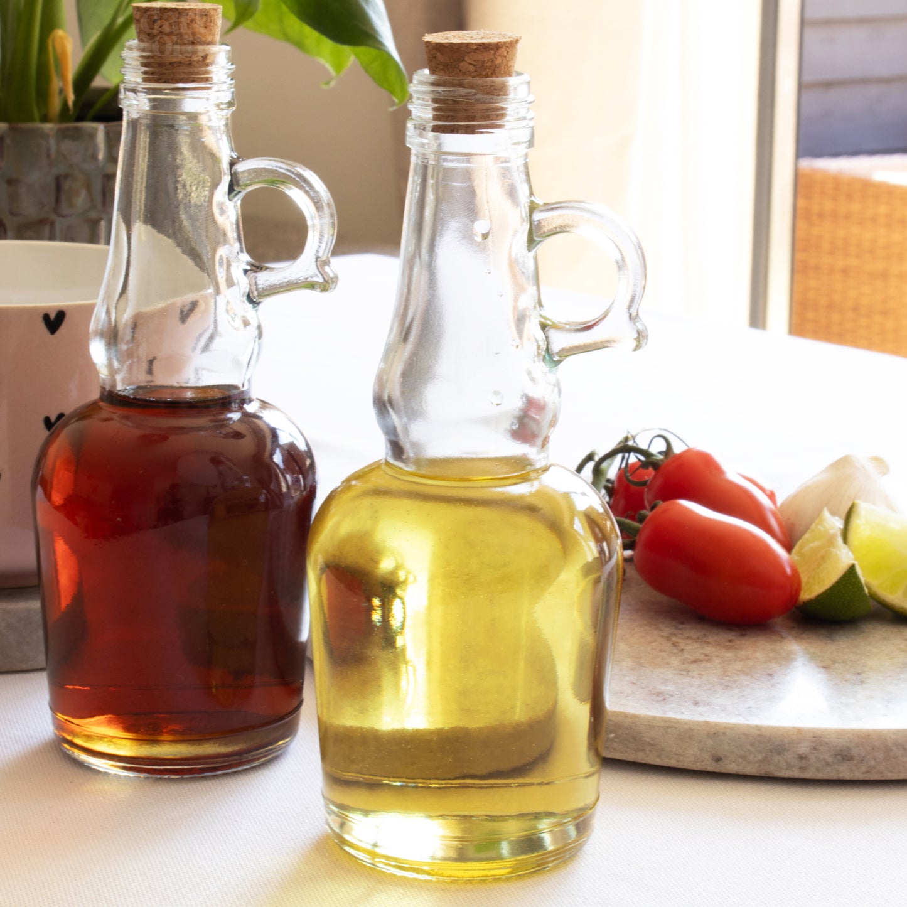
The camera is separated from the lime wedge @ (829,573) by 62.0 cm.
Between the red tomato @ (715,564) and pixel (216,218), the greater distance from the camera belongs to the red tomato @ (715,564).
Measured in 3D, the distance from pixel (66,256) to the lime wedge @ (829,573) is 25.9 cm.
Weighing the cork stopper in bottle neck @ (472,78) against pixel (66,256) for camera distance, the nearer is the cork stopper in bottle neck @ (472,78).
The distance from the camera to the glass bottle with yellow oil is 46.1 cm.
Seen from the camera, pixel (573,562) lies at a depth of 46.3 cm.
